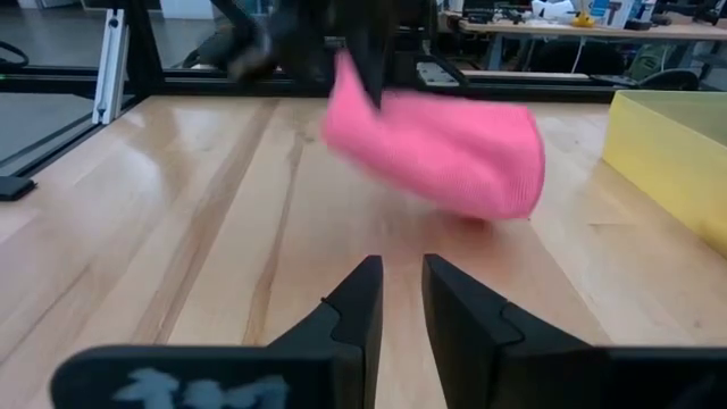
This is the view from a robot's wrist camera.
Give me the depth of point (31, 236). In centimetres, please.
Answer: Roughly 25.1cm from the viewpoint.
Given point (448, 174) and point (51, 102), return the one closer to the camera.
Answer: Point (448, 174) sits closer.
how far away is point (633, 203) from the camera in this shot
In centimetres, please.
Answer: 31.4cm or so.
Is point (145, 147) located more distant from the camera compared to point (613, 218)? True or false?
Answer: True
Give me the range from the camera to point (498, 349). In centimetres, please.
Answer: About 5.8cm from the camera.
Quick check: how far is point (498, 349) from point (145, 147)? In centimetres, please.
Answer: That's roughly 41.0cm.
